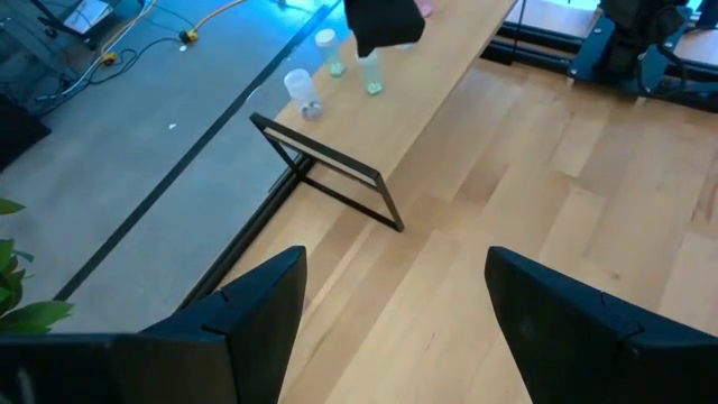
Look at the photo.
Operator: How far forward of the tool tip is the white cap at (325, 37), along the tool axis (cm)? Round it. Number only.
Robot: 42
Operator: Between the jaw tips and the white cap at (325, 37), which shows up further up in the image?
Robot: The white cap at (325, 37)
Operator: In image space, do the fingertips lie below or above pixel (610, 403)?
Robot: Above
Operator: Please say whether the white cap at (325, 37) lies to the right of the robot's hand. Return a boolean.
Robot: False
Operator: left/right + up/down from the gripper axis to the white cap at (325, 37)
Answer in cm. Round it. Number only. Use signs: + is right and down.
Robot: -6, -10
